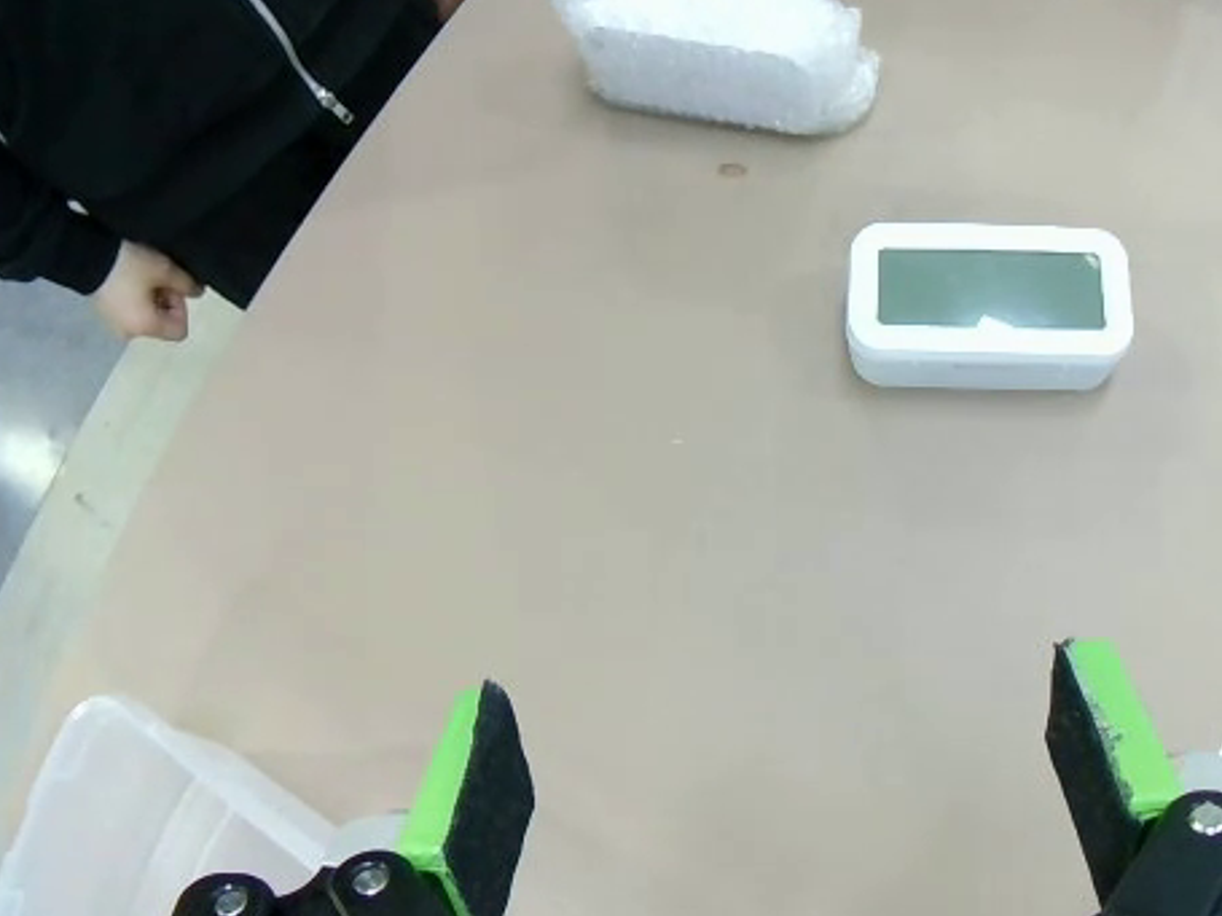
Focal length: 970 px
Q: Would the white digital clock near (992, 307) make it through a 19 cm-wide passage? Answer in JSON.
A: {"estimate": true}
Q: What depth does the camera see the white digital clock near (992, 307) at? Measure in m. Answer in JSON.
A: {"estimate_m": 0.444}
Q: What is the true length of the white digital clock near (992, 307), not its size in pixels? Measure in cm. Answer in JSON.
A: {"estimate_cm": 13.6}
